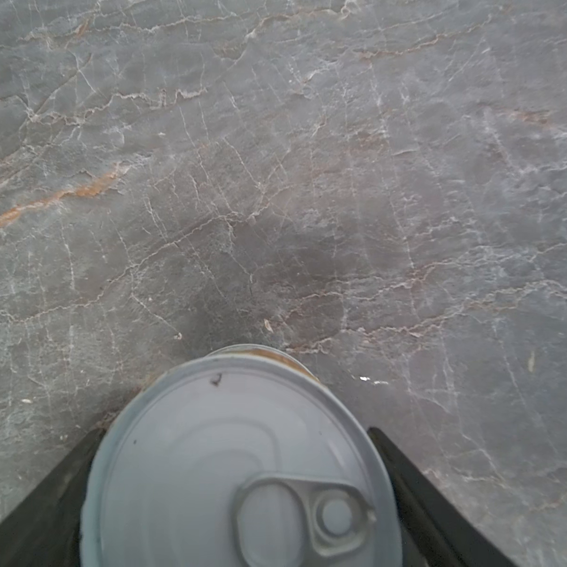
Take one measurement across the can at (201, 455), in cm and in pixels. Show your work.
Real size ≈ 7.0 cm
Edges: (95, 455), (378, 455)
Apparent size = 378 − 95 = 283 px
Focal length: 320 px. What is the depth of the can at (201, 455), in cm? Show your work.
Depth = focal length × real size / apparent size = 320 × 7.0 / 283 = 7.9 cm
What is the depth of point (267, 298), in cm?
14.3
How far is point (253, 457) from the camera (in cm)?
7.7
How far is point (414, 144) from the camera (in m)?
0.146
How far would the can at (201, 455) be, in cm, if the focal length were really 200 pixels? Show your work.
Depth = focal length × real size / apparent size = 200 × 7.0 / 283 = 4.9 cm
